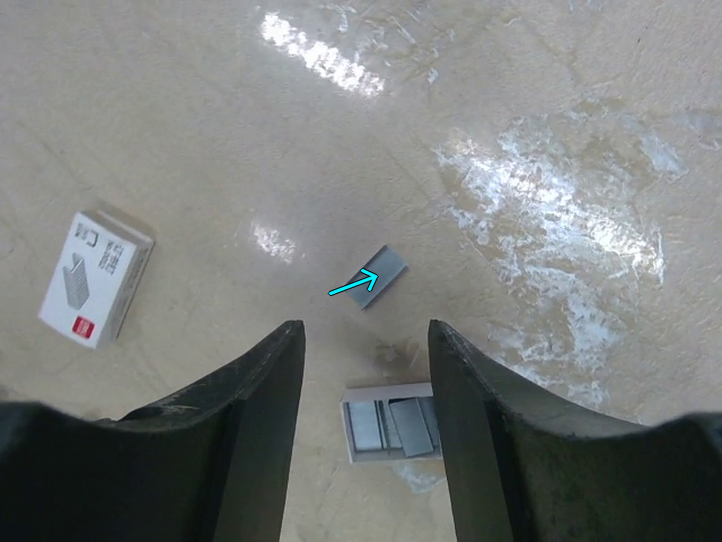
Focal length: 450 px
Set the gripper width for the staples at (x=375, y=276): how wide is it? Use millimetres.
14mm

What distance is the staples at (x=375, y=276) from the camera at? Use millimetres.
188mm

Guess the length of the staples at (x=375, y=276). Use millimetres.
27mm

